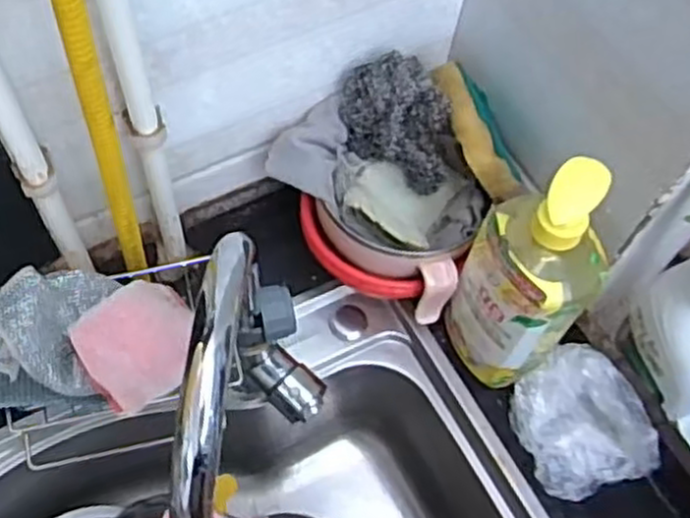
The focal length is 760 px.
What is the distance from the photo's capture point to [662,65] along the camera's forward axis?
528 mm

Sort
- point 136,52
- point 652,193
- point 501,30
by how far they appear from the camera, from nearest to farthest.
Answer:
1. point 136,52
2. point 652,193
3. point 501,30

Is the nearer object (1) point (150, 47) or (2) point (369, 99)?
(1) point (150, 47)

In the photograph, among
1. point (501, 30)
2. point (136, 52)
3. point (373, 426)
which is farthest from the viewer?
point (373, 426)

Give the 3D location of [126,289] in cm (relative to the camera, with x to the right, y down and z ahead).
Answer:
(-16.8, 2.4, 56.4)

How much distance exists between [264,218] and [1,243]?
0.835 feet

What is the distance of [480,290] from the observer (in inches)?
25.19

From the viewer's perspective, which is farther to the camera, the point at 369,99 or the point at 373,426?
the point at 373,426

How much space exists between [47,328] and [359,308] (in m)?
0.32

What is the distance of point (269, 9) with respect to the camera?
1.886 ft

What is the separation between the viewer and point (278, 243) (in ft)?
2.51

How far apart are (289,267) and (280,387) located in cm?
16.2

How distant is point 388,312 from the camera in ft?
2.49

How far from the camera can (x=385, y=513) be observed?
2.679ft

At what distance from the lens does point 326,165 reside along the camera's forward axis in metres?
0.67

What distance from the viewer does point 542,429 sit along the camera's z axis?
0.70 meters

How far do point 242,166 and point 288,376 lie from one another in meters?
0.21

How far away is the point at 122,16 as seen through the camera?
1.574 feet

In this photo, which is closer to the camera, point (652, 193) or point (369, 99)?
point (652, 193)

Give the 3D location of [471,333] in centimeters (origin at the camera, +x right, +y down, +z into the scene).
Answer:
(10.8, 6.8, 69.1)

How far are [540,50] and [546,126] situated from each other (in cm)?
6.4

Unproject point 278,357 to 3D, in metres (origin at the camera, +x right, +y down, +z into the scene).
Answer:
(-0.059, 0.085, 0.647)

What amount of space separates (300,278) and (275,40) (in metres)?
0.25
